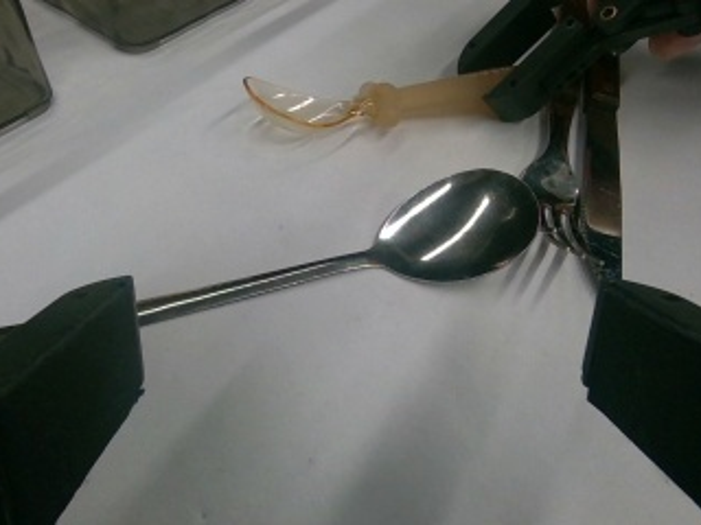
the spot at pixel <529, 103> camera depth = 198mm
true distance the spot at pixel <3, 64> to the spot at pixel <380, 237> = 132mm
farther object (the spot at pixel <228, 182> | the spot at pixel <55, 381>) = the spot at pixel <228, 182>
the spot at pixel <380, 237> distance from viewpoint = 155mm
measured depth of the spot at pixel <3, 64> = 143mm
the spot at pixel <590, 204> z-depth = 181mm
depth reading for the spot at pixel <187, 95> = 184mm
